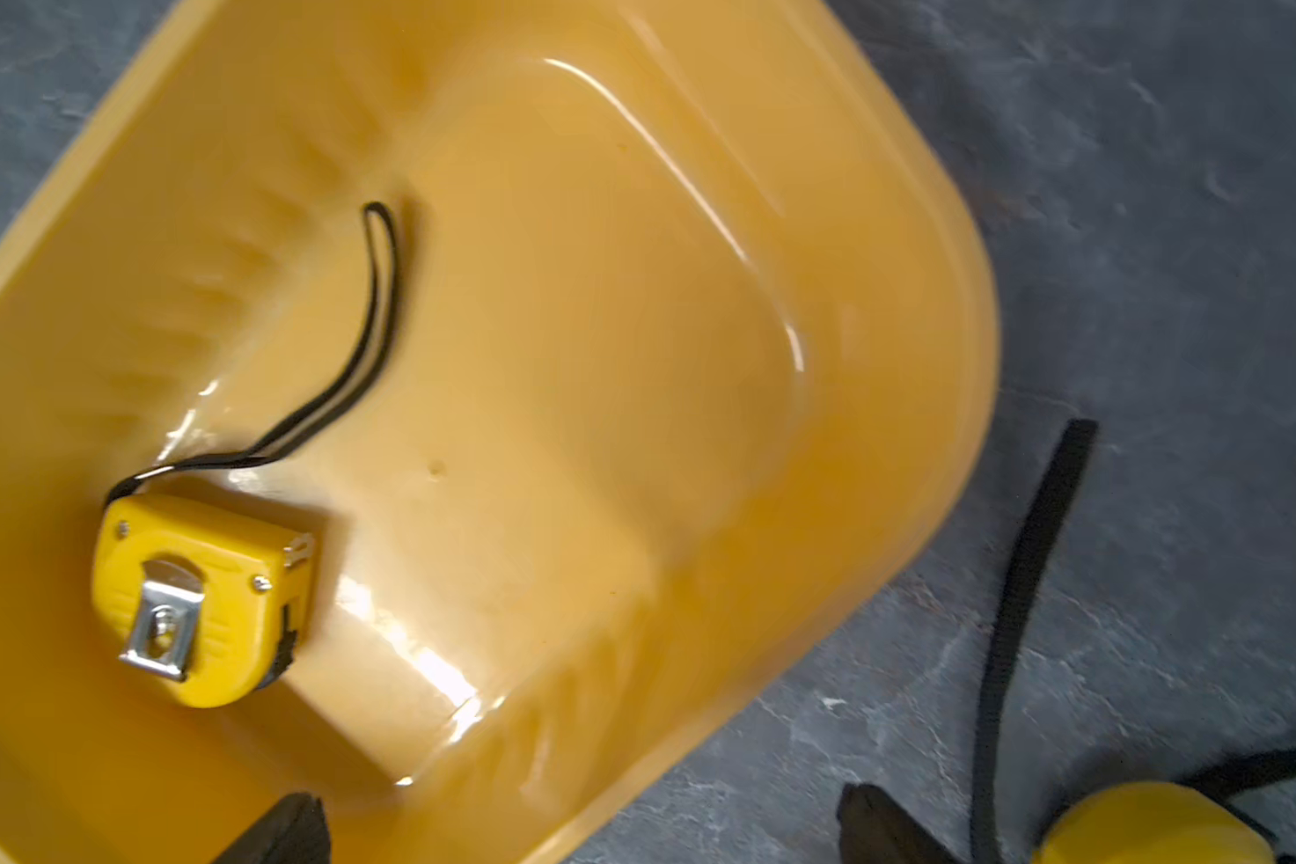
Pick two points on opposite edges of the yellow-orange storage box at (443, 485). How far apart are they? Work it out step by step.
Real size: about 16.5 cm
Edge pixels: (107, 97), (680, 758)
Size in the image = sqrt((680 - 107)^2 + (758 - 97)^2) = 875 px
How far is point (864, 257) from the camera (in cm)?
12.7
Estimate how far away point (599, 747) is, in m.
0.142
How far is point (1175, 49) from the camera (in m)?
0.157
